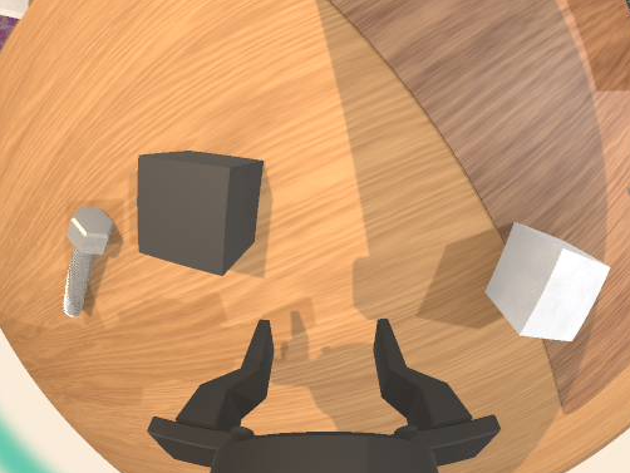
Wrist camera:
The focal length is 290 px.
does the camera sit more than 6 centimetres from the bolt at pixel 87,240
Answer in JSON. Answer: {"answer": true}
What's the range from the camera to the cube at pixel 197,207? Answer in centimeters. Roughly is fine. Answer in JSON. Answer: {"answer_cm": 9}
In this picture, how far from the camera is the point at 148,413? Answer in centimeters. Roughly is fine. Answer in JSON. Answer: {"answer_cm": 20}
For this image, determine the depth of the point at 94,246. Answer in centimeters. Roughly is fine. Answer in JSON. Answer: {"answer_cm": 13}
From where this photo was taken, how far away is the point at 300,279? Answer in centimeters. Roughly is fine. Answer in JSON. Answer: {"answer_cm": 14}
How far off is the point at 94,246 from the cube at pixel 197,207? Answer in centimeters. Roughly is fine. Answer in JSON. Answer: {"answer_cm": 9}
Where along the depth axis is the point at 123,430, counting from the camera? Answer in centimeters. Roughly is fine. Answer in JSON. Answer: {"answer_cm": 23}
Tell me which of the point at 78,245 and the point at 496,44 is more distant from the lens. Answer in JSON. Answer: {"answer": "point at 78,245"}
